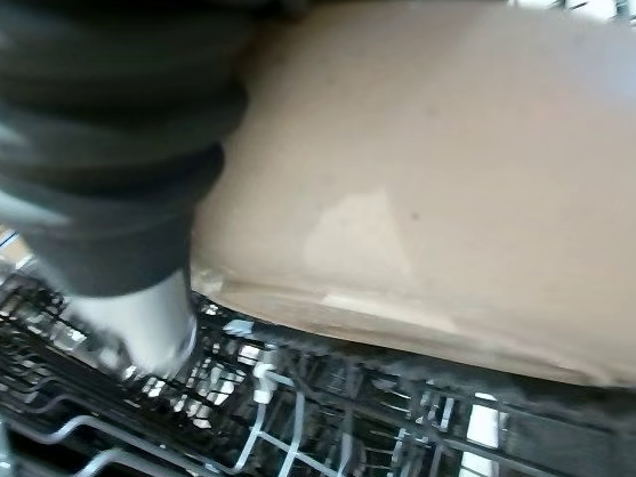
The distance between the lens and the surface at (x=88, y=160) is 6.0 cm.
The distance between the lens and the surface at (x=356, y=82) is 8.3 cm.
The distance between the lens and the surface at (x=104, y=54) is 5.1 cm.
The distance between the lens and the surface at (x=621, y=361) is 8.8 cm.
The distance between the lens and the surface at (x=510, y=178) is 7.9 cm.
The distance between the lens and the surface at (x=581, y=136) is 7.4 cm.
